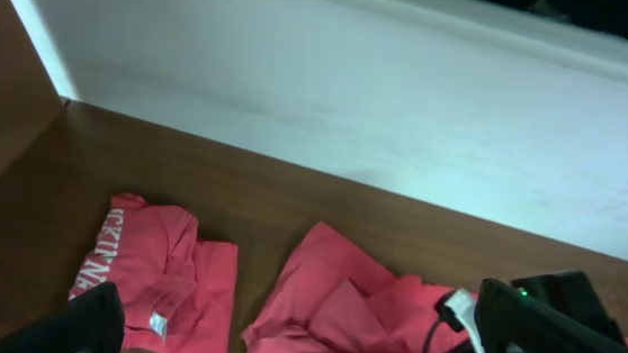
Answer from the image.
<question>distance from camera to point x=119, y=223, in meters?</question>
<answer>Roughly 0.562m from the viewpoint.</answer>
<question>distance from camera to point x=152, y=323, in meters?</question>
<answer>Roughly 0.491m from the viewpoint.</answer>
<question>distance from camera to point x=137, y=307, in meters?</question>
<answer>Roughly 0.495m from the viewpoint.</answer>
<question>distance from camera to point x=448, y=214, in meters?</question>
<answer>Roughly 0.766m from the viewpoint.</answer>
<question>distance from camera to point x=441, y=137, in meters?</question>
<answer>Roughly 0.630m from the viewpoint.</answer>
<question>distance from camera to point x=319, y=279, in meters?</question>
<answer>Roughly 0.618m from the viewpoint.</answer>
